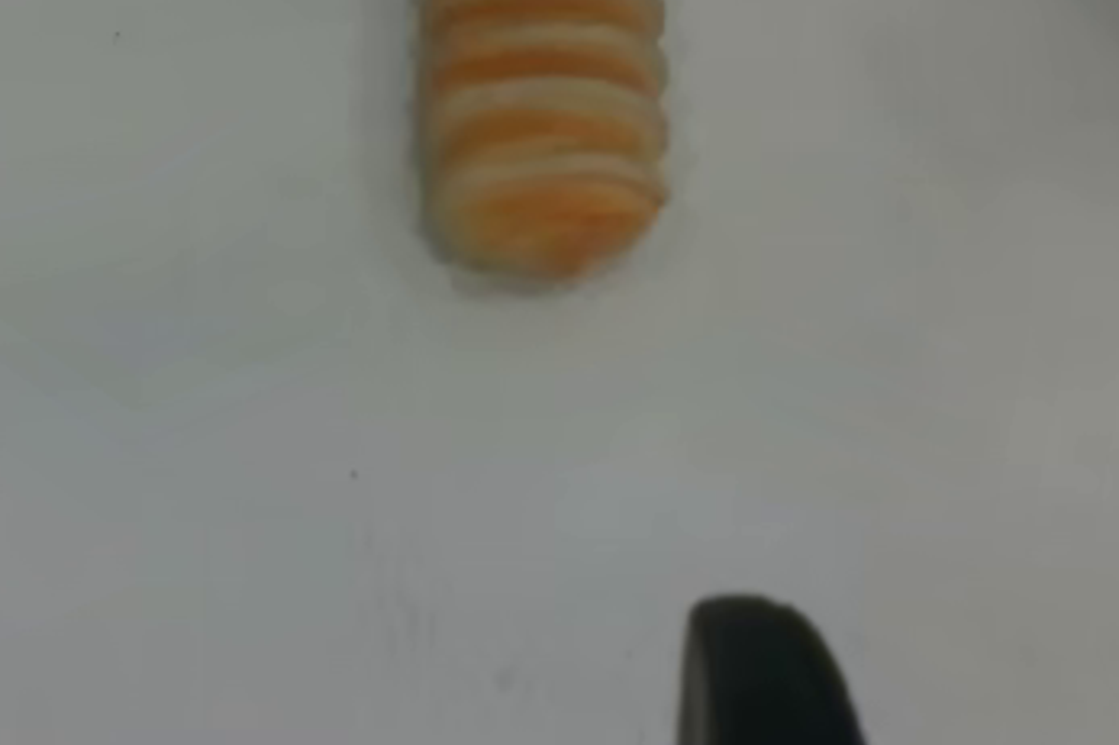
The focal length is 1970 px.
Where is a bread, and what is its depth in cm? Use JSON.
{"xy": [546, 137], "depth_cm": 50.0}
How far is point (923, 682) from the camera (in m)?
0.483
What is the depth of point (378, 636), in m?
0.479
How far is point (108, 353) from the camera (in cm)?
50.7
